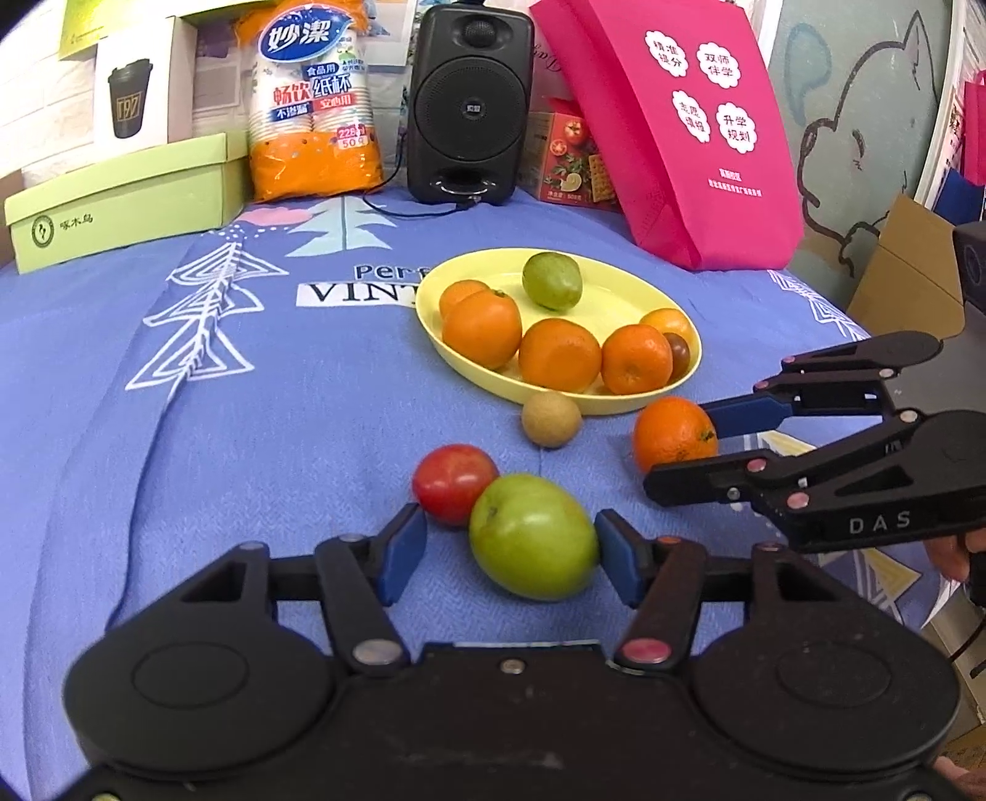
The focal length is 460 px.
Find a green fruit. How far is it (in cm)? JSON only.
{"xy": [532, 538], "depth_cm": 12.8}
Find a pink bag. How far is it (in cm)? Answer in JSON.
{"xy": [669, 82], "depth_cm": 41.8}
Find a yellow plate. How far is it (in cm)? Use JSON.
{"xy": [617, 299], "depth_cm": 34.5}
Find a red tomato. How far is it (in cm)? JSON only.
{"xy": [450, 479], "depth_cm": 15.2}
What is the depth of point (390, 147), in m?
0.514
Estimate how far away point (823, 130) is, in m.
0.657
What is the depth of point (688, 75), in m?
0.433
